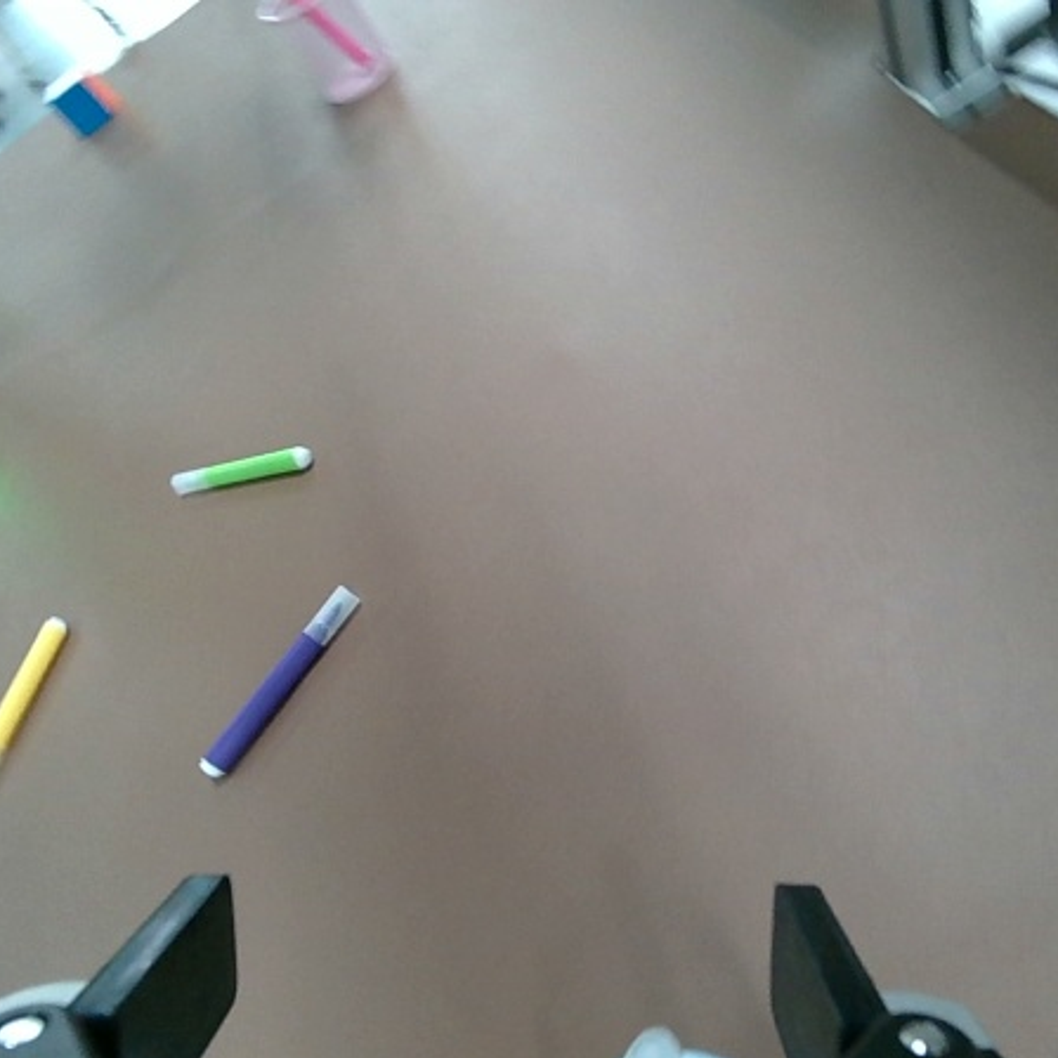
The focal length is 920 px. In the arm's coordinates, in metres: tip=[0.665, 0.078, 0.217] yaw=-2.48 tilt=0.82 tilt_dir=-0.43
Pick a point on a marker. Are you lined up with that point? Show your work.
Marker: pixel (312, 643)
Going straight down, the gripper lands at: (810, 1033)
Error right in the image ~ -0.257 m
Error up in the image ~ 0.223 m
Image right, in the arm's axes = (cos(yaw), sin(yaw)) = (cos(-2.48), sin(-2.48)) = (-0.789, -0.614)
Image up, in the arm's axes = (-sin(yaw), cos(yaw)) = (0.614, -0.789)
Move = error right * image right + error up * image up = -0.257 * (-0.789, -0.614) + 0.223 * (0.614, -0.789) = (0.340, -0.018) m
Target = tip + move = (0.665, 0.078) + (0.340, -0.018) = (1.005, 0.060) m
Distance to move = sqrt(0.340**2 + (-0.018)**2) = 0.340 m
Lined up (within 0.02 m)? 0.340 >= 0.02, so no
